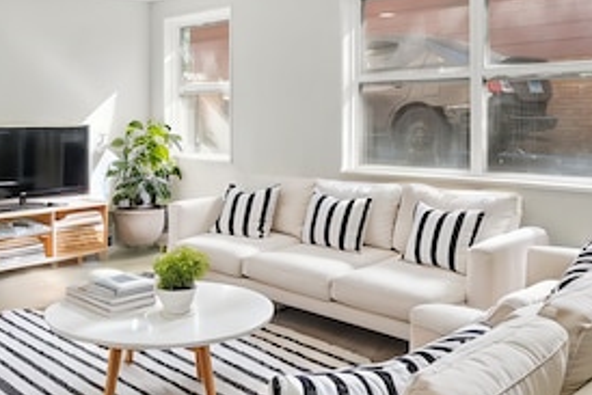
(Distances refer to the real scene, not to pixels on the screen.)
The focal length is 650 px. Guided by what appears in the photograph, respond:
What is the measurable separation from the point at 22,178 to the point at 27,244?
0.53 meters

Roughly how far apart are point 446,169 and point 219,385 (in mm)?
2068

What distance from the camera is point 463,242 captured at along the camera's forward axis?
360 cm

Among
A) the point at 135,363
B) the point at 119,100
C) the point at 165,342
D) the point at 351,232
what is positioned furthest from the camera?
the point at 119,100

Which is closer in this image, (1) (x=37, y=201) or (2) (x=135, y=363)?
(2) (x=135, y=363)

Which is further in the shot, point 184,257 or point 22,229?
point 22,229

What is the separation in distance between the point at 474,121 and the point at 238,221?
5.65 feet

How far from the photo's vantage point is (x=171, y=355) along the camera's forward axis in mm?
3566

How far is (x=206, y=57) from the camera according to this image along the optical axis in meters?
5.97

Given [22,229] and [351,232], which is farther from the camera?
[22,229]

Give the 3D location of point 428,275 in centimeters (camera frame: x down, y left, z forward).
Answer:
(40, -71, 357)

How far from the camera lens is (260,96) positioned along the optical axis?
5.29m

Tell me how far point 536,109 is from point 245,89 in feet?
8.02

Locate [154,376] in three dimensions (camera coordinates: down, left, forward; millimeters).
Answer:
(851, 686, 3259)

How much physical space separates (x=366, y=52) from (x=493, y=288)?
212 centimetres

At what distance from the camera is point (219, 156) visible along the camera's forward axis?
5.86 m

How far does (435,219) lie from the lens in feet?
12.4

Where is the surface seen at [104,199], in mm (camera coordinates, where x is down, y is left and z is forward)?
(2, 1765, 6024)

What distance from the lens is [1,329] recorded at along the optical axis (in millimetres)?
3938

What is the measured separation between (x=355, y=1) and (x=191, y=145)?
232cm

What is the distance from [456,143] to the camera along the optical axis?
14.0 feet

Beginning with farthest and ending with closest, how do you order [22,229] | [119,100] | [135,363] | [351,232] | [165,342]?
[119,100] → [22,229] → [351,232] → [135,363] → [165,342]

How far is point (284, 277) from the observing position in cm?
385
